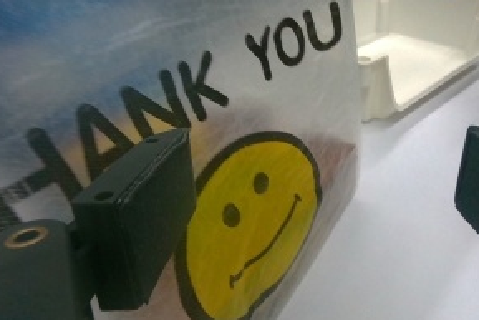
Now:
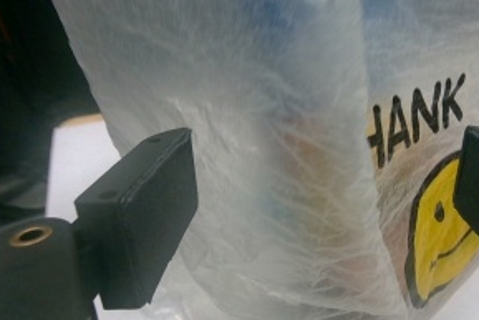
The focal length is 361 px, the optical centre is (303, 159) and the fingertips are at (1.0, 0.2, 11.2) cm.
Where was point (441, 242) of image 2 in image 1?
[246, 248]
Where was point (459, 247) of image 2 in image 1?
[278, 242]
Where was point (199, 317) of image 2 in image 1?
out of view
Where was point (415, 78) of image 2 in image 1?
[115, 76]
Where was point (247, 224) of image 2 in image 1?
out of view
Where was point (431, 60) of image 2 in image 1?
[138, 47]
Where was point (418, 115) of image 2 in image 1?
[145, 117]
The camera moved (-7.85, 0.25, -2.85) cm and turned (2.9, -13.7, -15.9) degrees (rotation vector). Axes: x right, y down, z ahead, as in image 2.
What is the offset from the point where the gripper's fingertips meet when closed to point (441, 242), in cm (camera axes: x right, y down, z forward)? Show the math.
In image 1: (246, 248)
Lens distortion: small
Without the rotation = (246, 248) rotated by (-2.9, 13.7, 15.9) degrees = (307, 259)
Shift in x = 307 - 441 = -134 px
Pixels from centre = 307 - 303 = 4 px
Depth = (focal length * move right - pixels from centre * move ahead) / shift = (361 * (-7.85) - 4 * (-2.85)) / (-134) = (-2833.85 - (-11.4)) / (-134) = -2822.45 / (-134) = 21.1 cm
Right of the camera = (x - centre x) * depth / focal length = (441 - 303) * 21.1 / 361 = 8.1 cm
Down from the camera = (y - centre y) * depth / focal length = (242 - 159) * 21.1 / 361 = 4.9 cm
Offset = (right, down, depth) - fingertips = (8.1, 4.9, 21.1) - (1.0, 0.2, 11.2) = (7.1, 4.7, 9.9) cm
Between the fingers? no
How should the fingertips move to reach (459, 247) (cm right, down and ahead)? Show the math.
In image 1: (278, 242)
Lens distortion: small
Without the rotation = (278, 242) rotated by (-2.9, 13.7, 15.9) degrees = (339, 264)
Shift in x = 339 - 459 = -120 px
Pixels from centre = 339 - 303 = 36 px
Depth = (focal length * move right - pixels from centre * move ahead) / shift = (361 * (-7.85) - 36 * (-2.85)) / (-120) = (-2833.85 - (-102.6)) / (-120) = -2731.25 / (-120) = 22.8 cm
Right of the camera ≈ 10.0 cm
Down from the camera ≈ 5.6 cm
Offset = (right, down, depth) - fingertips = (10.0, 5.6, 22.8) - (1.0, 0.2, 11.2) = (9.0, 5.4, 11.6) cm
Between the fingers? no
